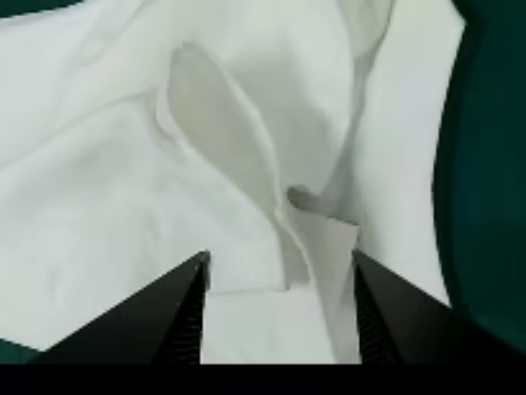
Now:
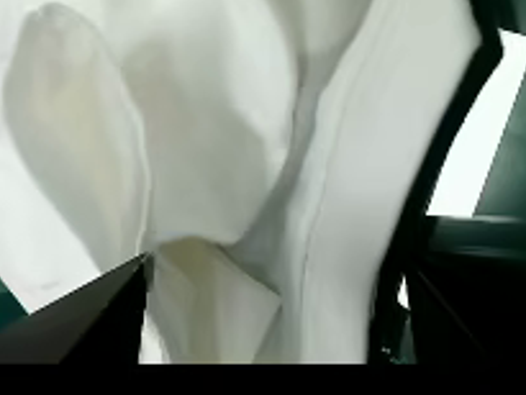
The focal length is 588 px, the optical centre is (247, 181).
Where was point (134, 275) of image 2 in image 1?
on the gripper
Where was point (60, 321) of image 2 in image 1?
on the gripper
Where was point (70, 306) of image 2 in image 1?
on the gripper
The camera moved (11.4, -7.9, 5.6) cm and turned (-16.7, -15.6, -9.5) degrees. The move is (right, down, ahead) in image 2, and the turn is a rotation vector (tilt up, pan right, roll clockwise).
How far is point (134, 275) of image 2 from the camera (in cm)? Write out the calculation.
Match in image 1: it moves with the camera, so can't triangulate
Depth by eye ≈ 15.1 cm
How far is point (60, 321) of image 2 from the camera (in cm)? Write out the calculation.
Match in image 1: it moves with the camera, so can't triangulate
Depth by eye ≈ 12.0 cm
